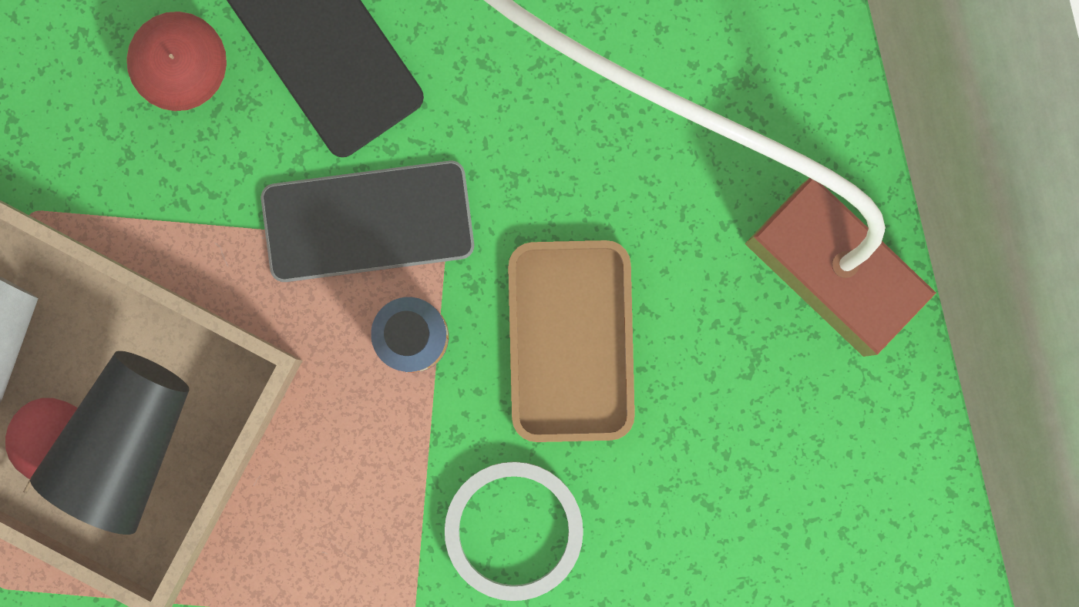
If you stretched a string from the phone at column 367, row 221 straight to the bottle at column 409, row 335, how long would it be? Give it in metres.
About 0.15 meters.
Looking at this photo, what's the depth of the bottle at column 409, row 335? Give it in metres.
About 2.48 meters.
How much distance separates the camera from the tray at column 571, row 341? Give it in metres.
About 2.61 meters.
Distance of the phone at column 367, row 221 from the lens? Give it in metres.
About 2.60 meters.
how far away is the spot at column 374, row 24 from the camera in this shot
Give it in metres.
About 2.61 meters.
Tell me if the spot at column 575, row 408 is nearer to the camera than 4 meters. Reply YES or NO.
YES.
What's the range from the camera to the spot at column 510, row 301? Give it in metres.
About 2.59 meters.
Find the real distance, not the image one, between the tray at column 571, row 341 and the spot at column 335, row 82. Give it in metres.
About 0.24 meters.
